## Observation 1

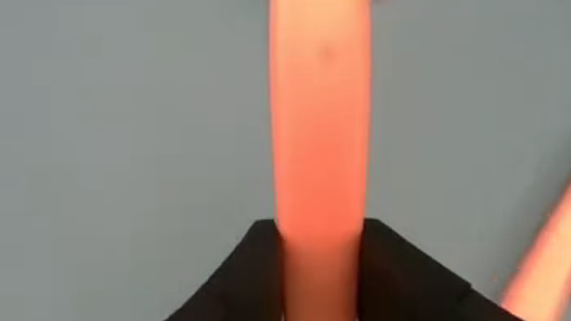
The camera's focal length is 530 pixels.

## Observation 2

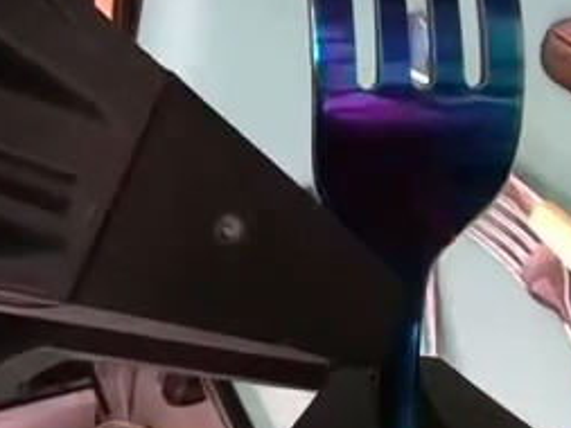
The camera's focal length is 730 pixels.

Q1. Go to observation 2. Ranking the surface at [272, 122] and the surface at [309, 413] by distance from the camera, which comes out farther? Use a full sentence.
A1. Of the surface at [272, 122] and the surface at [309, 413], the more distant from the viewpoint is the surface at [272, 122].

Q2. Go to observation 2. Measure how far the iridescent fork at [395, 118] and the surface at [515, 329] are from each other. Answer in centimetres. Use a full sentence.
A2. Measured point to point, the iridescent fork at [395, 118] and the surface at [515, 329] are 19.4 cm apart.

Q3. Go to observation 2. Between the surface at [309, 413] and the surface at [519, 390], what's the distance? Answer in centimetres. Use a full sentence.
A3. The straight-line distance between the surface at [309, 413] and the surface at [519, 390] is 20.8 cm.

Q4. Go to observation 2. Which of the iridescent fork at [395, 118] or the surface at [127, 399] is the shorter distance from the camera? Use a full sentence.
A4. Out of the iridescent fork at [395, 118] and the surface at [127, 399], closest to the camera is the iridescent fork at [395, 118].

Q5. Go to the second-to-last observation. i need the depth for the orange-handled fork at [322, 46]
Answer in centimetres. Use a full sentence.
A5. In camera coordinates, the orange-handled fork at [322, 46] has a depth of 8.1 cm.

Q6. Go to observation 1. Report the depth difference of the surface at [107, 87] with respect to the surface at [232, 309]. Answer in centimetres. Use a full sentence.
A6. Along the optical axis, the surface at [107, 87] lies beyond the surface at [232, 309] by 14.4 cm.

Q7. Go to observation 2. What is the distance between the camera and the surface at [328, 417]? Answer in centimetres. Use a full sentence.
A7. Looking through the camera, the surface at [328, 417] is about 8.2 cm away.

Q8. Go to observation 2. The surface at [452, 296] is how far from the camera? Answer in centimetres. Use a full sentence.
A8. The depth at the surface at [452, 296] is 29.6 cm.

